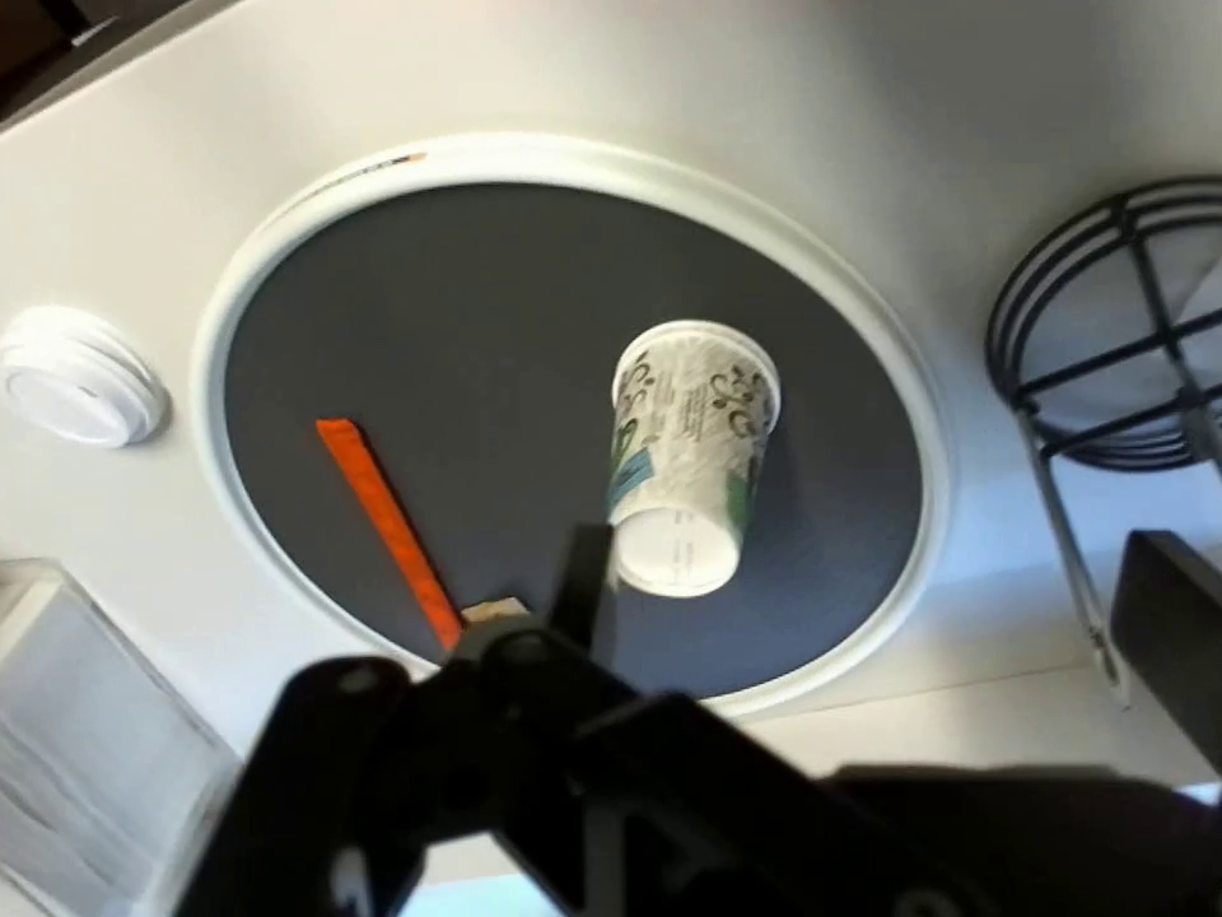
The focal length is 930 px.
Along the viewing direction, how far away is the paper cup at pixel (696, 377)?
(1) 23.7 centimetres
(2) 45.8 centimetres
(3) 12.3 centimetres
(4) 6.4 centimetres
2
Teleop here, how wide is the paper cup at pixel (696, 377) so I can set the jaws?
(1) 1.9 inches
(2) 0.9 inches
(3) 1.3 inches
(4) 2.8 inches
4
